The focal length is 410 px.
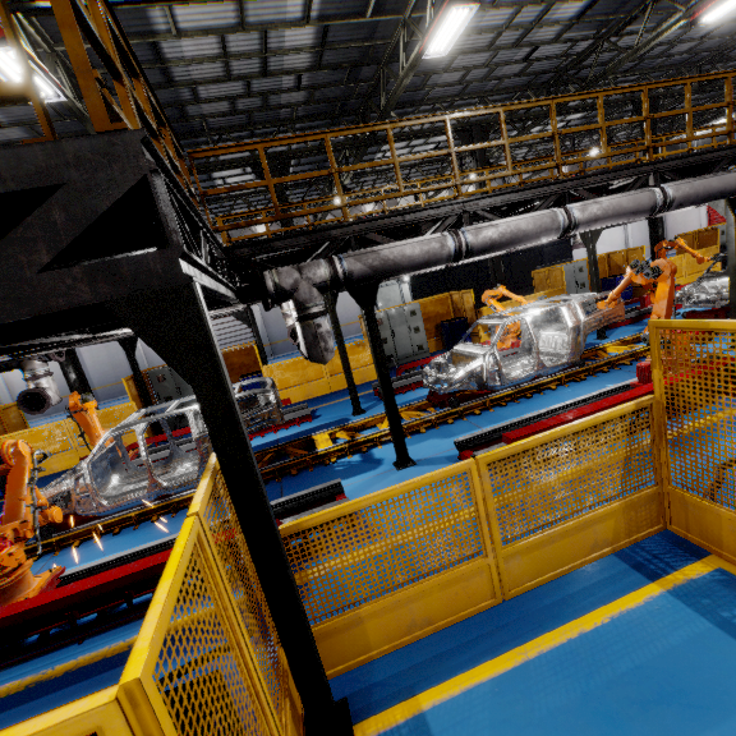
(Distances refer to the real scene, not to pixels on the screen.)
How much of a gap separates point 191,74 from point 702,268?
67.2 feet

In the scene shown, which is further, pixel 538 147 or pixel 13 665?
pixel 538 147

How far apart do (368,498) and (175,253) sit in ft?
7.41

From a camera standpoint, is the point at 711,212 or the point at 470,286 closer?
the point at 470,286

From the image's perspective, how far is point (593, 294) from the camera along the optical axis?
30.2ft

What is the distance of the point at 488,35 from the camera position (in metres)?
11.8

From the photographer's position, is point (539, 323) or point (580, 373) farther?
point (539, 323)

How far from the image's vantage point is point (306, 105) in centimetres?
1330

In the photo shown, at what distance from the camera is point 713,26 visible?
14469mm

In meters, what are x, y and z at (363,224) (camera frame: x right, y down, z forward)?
(-0.05, -2.26, 6.54)

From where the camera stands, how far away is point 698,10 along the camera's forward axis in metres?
10.5

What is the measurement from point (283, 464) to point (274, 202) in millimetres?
4781

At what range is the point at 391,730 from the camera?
2.93 meters

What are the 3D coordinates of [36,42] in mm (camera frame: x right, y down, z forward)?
(-6456, -6337, 8426)

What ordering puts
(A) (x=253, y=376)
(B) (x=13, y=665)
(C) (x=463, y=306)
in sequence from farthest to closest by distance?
1. (C) (x=463, y=306)
2. (A) (x=253, y=376)
3. (B) (x=13, y=665)

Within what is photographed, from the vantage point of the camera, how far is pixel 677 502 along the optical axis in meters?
3.99

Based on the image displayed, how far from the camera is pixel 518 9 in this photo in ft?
35.6

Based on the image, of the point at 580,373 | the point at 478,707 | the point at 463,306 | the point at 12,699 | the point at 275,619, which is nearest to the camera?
the point at 275,619

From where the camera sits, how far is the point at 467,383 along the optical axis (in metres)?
9.00

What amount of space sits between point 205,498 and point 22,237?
1631mm

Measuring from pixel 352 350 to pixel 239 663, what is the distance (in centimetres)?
1248

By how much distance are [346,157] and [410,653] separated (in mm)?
18319

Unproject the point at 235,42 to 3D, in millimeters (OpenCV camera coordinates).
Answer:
(-3002, -7430, 9722)
